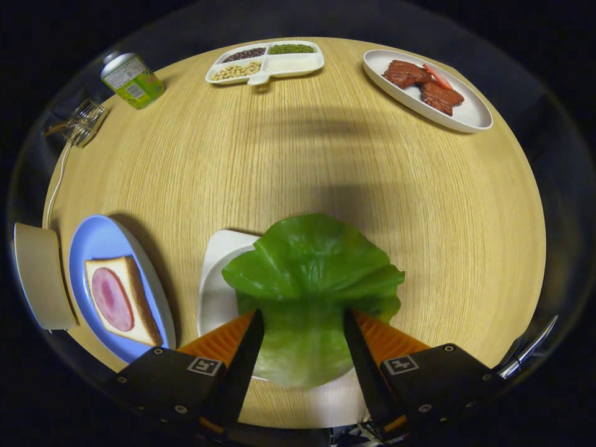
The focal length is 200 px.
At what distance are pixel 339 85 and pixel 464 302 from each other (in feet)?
0.952

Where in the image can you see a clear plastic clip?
(83,121)

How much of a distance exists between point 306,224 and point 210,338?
10.6 cm

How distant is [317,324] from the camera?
12.9 centimetres

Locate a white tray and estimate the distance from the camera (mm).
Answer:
[215,273], 144 mm

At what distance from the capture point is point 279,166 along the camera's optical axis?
0.165 meters

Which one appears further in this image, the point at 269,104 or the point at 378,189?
the point at 269,104

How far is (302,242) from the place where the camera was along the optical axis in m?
0.137

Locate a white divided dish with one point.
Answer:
(290, 64)

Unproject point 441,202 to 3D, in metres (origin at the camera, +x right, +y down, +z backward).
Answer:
(0.126, -0.023, -0.148)

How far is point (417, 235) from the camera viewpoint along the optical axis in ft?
0.483

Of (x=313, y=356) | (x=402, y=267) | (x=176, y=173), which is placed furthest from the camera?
(x=176, y=173)

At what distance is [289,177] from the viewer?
6.39 inches

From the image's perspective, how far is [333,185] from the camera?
0.158 meters

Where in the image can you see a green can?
[133, 79]

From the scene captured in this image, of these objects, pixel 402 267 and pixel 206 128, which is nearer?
pixel 402 267

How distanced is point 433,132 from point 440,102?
5.6cm

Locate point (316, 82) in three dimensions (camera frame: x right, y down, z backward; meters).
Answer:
(0.018, -0.184, -0.176)

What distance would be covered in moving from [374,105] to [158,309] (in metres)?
0.293

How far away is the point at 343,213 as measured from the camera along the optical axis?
155mm

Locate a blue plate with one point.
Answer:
[100,239]

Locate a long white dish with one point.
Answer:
(473, 115)

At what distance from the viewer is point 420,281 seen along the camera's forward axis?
0.141m
